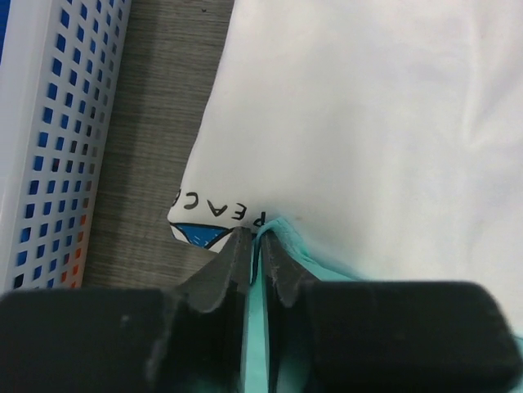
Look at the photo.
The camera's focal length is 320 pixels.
Operator: How far to the left or right of where the gripper is pointing is the white lattice basket at <60, 57> (centimetres)? A rough figure will do. Answer in JSON. Use signs: + is right.
Robot: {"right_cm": -8}
Operator: How far must the jaws travel forward to reach the level of the white lattice basket at <60, 57> (centimetres)? A rough figure will do. Answer in JSON.
Robot: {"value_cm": 5}
